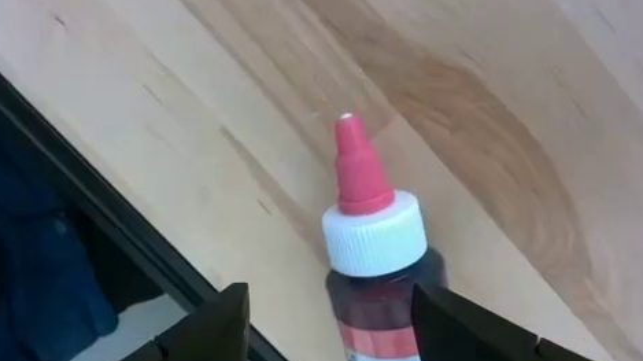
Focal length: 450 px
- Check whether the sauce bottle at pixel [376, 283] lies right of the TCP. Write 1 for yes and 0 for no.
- 1
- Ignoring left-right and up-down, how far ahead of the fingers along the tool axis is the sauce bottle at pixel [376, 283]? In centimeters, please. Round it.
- 1 centimeter
